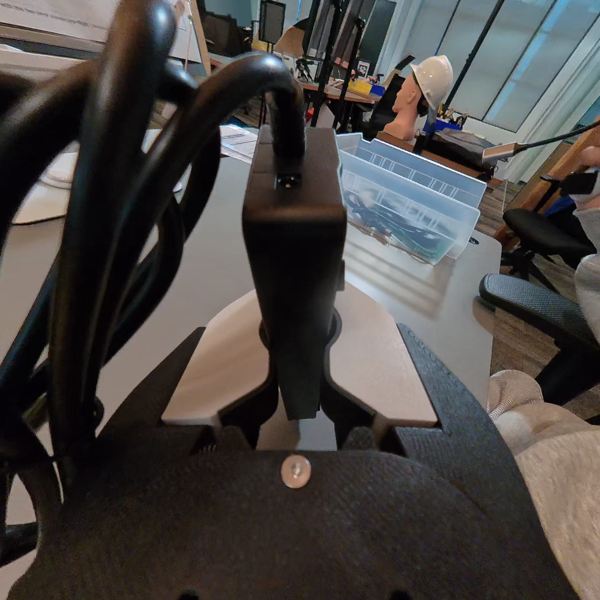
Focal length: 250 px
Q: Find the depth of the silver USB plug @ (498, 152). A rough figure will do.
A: 30 cm
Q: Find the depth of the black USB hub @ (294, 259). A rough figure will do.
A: 6 cm
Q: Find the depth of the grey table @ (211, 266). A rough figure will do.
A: 29 cm
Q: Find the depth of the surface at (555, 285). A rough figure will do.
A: 206 cm
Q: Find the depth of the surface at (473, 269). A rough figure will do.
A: 44 cm
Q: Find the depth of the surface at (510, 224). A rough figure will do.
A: 184 cm
